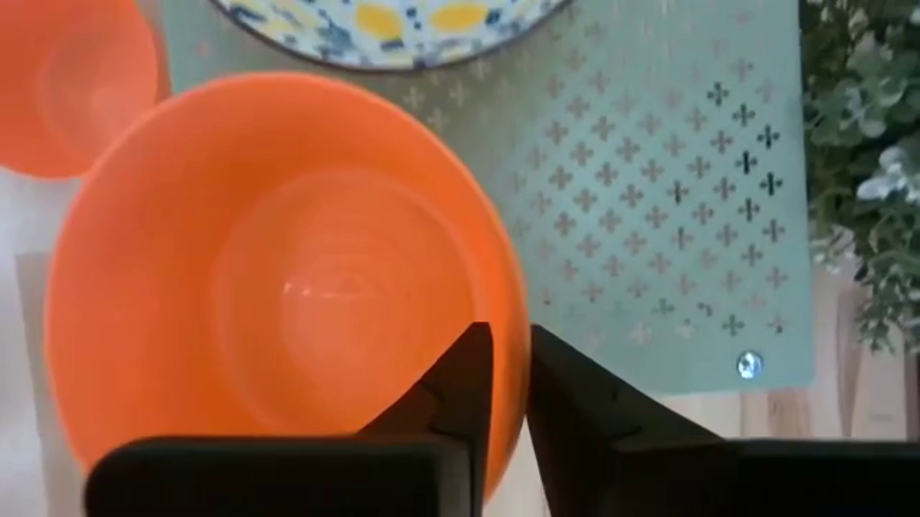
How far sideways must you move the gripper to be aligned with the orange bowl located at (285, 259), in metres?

Left: 0.07m

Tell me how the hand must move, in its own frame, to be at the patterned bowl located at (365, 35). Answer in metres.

Left: 0.04m; up: 0.07m; forward: 0.06m

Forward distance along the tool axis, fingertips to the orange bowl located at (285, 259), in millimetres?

39mm

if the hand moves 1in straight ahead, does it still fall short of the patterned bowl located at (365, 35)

Yes

